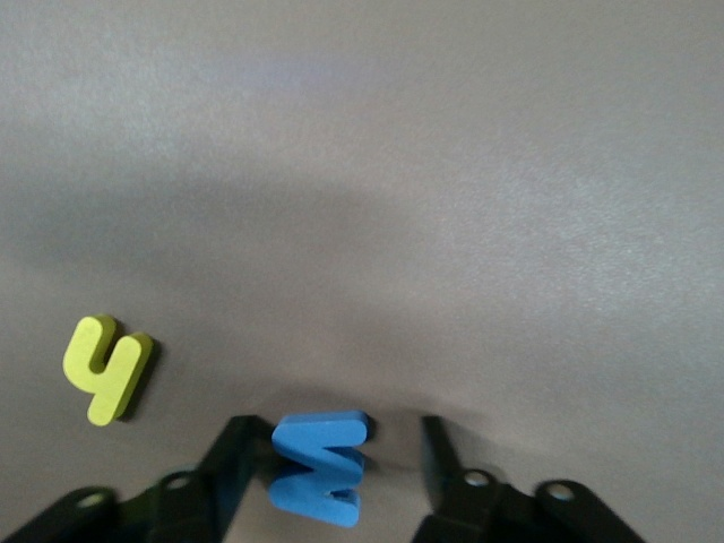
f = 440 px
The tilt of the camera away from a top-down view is 5 degrees.
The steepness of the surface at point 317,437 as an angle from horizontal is 3 degrees.
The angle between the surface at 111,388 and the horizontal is 1 degree.
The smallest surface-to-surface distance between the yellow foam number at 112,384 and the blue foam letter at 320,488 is 0.05 m.
